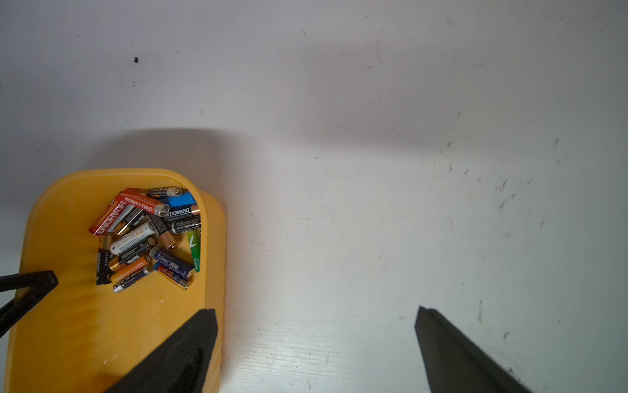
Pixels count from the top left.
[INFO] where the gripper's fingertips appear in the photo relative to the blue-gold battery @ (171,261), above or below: Below.
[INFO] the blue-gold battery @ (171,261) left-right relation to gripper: Left.
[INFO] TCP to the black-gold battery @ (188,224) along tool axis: 13.7 centimetres.
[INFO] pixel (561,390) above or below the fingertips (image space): Below.
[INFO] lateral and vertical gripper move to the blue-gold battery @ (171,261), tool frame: 15.5 centimetres left / 7.7 centimetres down.
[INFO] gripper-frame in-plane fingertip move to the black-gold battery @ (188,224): 13.8 centimetres left / 4.5 centimetres down.
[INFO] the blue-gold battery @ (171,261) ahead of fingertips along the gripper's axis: 11.8 centimetres.
